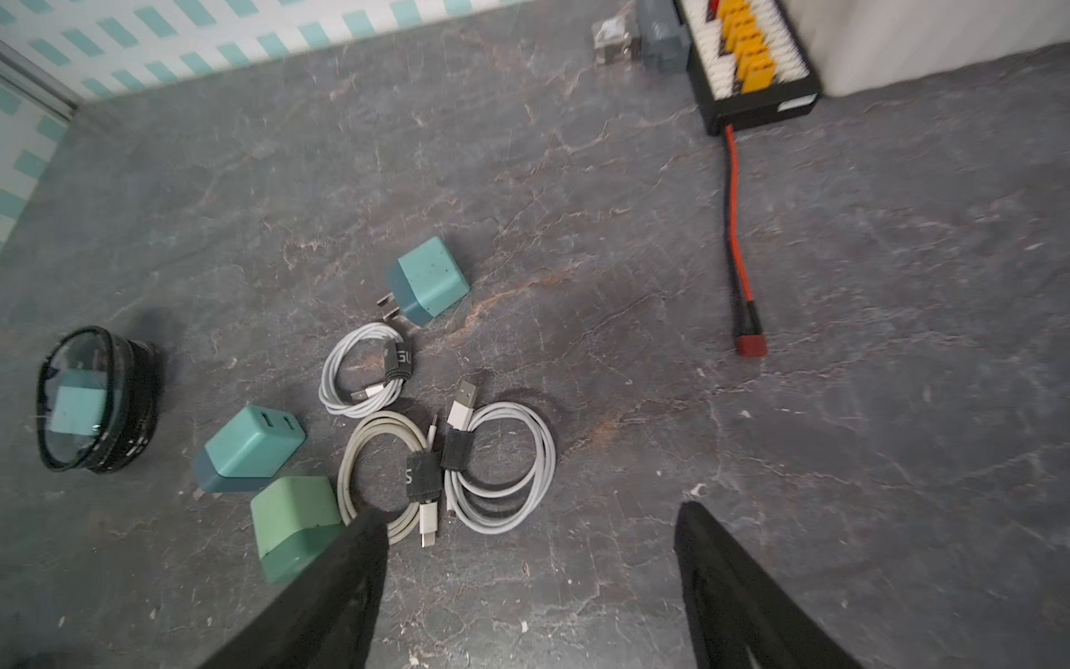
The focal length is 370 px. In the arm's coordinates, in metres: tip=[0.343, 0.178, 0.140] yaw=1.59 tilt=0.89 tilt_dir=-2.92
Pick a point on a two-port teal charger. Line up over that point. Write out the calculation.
Two-port teal charger: pixel (250, 449)
Going straight down, the gripper lands at: (581, 515)
Offset right in the image ≈ -0.195 m
Offset up in the image ≈ 0.031 m
Image right, in the arm's axes = (cos(yaw), sin(yaw)) = (cos(1.59), sin(1.59)) = (-0.019, 1.000)
Image up, in the arm's axes = (-sin(yaw), cos(yaw)) = (-1.000, -0.019)
Move = offset right × image right + offset up × image up = -0.195 × (-0.019, 1.000) + 0.031 × (-1.000, -0.019) = (-0.027, -0.196) m
Goal = tip + move = (0.343, 0.178) + (-0.027, -0.196) = (0.316, -0.018) m
Length of the move = √((-0.027)² + (-0.196)²) = 0.198 m
Lined up before the move (within 0.02 m)? 0.198 ≥ 0.02, so no
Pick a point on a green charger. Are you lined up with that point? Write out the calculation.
Green charger: pixel (295, 520)
Going straight down, the gripper lands at: (581, 515)
Offset right in the image ≈ -0.154 m
Offset up in the image ≈ -0.004 m
Image right, in the arm's axes = (cos(yaw), sin(yaw)) = (cos(1.59), sin(1.59)) = (-0.019, 1.000)
Image up, in the arm's axes = (-sin(yaw), cos(yaw)) = (-1.000, -0.019)
Move = offset right × image right + offset up × image up = -0.154 × (-0.019, 1.000) + (-0.004) × (-1.000, -0.019) = (0.007, -0.154) m
Goal = tip + move = (0.343, 0.178) + (0.007, -0.154) = (0.350, 0.024) m
Length of the move = √(0.007² + (-0.154)²) = 0.154 m
Lined up (within 0.02 m)? 0.154 ≥ 0.02, so no
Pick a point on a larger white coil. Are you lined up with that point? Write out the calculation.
Larger white coil: pixel (502, 466)
Going straight down, the gripper lands at: (581, 515)
Offset right in the image ≈ -0.048 m
Offset up in the image ≈ 0.024 m
Image right, in the arm's axes = (cos(yaw), sin(yaw)) = (cos(1.59), sin(1.59)) = (-0.019, 1.000)
Image up, in the arm's axes = (-sin(yaw), cos(yaw)) = (-1.000, -0.019)
Move = offset right × image right + offset up × image up = -0.048 × (-0.019, 1.000) + 0.024 × (-1.000, -0.019) = (-0.023, -0.048) m
Goal = tip + move = (0.343, 0.178) + (-0.023, -0.048) = (0.320, 0.130) m
Length of the move = √((-0.023)² + (-0.048)²) = 0.053 m
Lined up (within 0.02 m)? 0.053 ≥ 0.02, so no
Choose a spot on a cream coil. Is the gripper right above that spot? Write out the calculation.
Cream coil: pixel (386, 463)
Going straight down, the gripper lands at: (581, 515)
Offset right in the image ≈ -0.127 m
Offset up in the image ≈ 0.025 m
Image right, in the arm's axes = (cos(yaw), sin(yaw)) = (cos(1.59), sin(1.59)) = (-0.019, 1.000)
Image up, in the arm's axes = (-sin(yaw), cos(yaw)) = (-1.000, -0.019)
Move = offset right × image right + offset up × image up = -0.127 × (-0.019, 1.000) + 0.025 × (-1.000, -0.019) = (-0.023, -0.127) m
Goal = tip + move = (0.343, 0.178) + (-0.023, -0.127) = (0.320, 0.051) m
Length of the move = √((-0.023)² + (-0.127)²) = 0.129 m
Lined up (within 0.02 m)? 0.129 ≥ 0.02, so no
